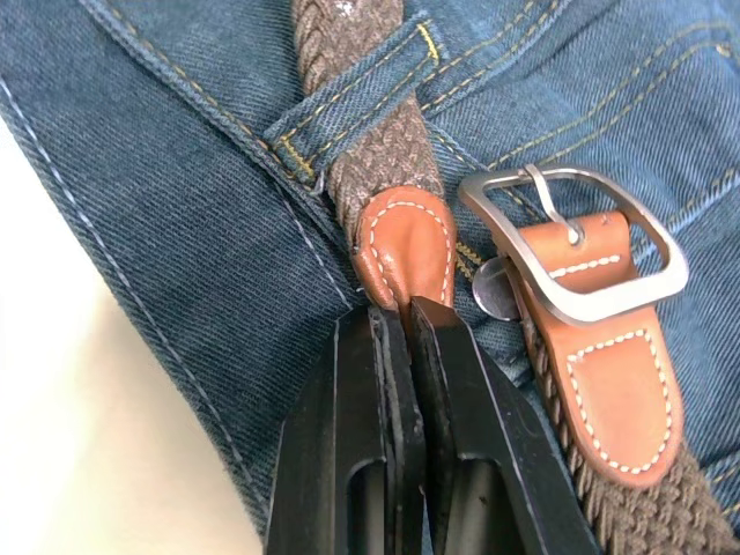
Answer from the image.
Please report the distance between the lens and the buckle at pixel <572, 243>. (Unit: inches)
4.0 inches.
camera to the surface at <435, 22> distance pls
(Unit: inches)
4.5 inches.
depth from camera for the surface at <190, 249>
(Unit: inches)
3.7 inches.
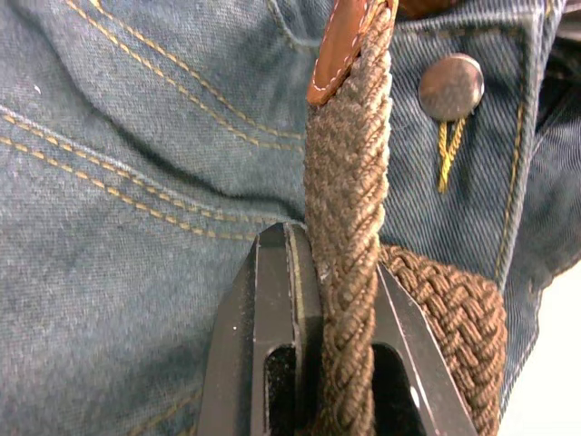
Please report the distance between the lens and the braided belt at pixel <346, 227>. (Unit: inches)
2.4 inches.
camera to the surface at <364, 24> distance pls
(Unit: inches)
2.7 inches.
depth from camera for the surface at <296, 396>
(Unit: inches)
2.4 inches.
